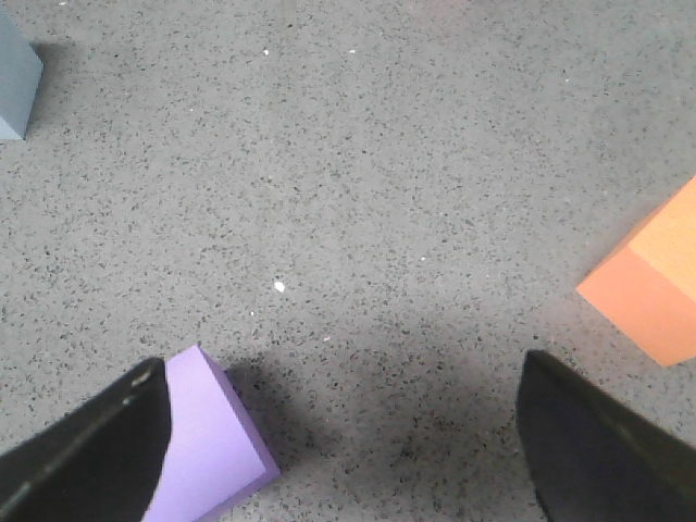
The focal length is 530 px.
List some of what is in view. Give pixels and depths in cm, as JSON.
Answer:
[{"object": "orange cube", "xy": [654, 283], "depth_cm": 24.7}, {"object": "lilac cube", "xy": [206, 440], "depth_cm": 21.0}]

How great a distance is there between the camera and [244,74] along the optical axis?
35.8cm

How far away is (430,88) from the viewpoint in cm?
35.7

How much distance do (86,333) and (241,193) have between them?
0.376 feet

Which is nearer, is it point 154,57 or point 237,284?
point 237,284

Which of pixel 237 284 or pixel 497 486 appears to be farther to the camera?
pixel 237 284

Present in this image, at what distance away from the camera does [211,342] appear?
11.29 inches

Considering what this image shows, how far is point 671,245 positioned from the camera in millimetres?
245

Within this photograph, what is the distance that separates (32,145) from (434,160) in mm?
249

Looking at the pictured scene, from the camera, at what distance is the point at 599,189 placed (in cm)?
32.8

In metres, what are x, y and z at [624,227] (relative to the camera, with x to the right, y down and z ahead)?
(0.165, -0.012, 0.319)

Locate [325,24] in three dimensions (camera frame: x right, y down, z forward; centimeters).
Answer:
(-1.3, -15.7, 37.7)

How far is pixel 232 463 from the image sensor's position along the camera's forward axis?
20.8 cm

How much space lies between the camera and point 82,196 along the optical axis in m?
0.320

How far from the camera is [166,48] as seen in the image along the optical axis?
366mm

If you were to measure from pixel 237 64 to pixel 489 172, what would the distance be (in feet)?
0.595

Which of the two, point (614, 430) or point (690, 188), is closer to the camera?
point (614, 430)

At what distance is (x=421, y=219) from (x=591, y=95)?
0.149 metres
